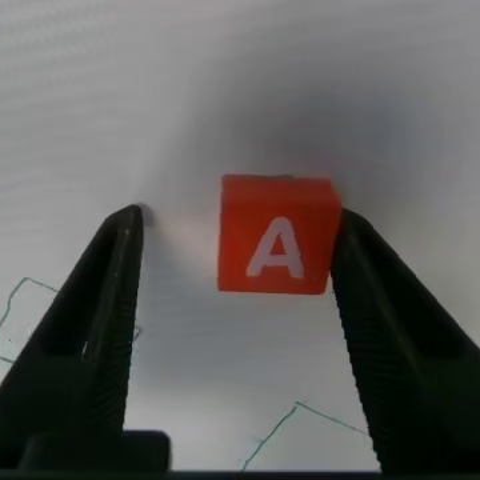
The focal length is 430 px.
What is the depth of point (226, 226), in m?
0.106
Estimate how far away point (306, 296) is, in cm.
13.7
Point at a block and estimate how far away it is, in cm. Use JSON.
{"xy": [280, 212], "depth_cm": 10.4}
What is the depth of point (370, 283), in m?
0.087
